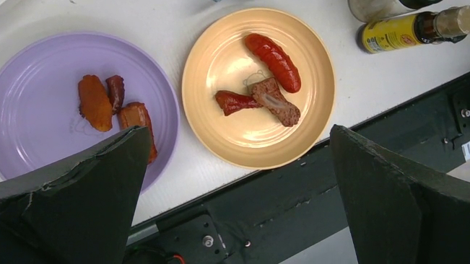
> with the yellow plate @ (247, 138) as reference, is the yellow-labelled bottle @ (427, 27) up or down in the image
up
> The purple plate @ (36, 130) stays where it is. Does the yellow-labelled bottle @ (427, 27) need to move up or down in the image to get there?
down
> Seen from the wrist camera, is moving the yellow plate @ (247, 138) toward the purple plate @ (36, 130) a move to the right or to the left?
left
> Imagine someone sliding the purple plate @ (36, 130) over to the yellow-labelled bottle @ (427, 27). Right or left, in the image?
right
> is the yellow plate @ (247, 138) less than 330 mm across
Yes.
